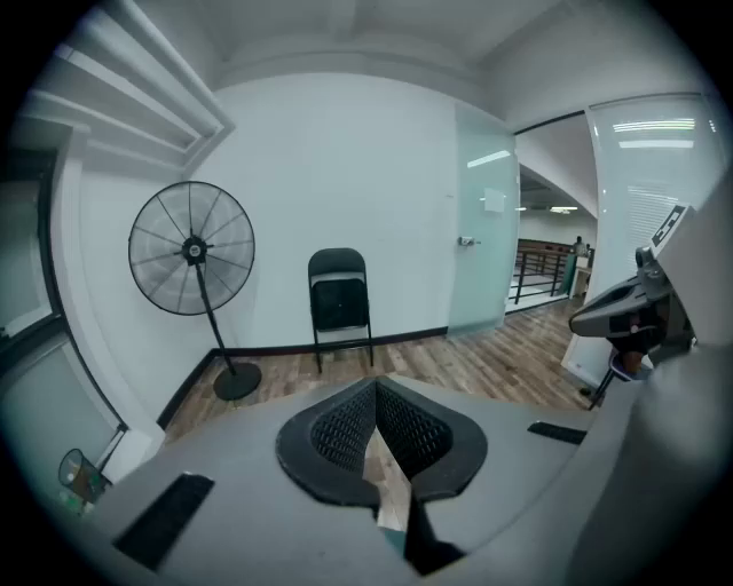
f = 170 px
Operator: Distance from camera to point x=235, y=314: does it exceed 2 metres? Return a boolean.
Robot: false
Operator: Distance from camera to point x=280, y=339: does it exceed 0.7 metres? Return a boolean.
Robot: true
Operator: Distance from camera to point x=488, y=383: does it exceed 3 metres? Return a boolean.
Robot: false
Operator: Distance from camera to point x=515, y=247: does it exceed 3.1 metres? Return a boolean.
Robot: false
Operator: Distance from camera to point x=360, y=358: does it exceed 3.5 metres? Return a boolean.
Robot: false
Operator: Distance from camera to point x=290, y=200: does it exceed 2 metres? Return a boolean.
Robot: false
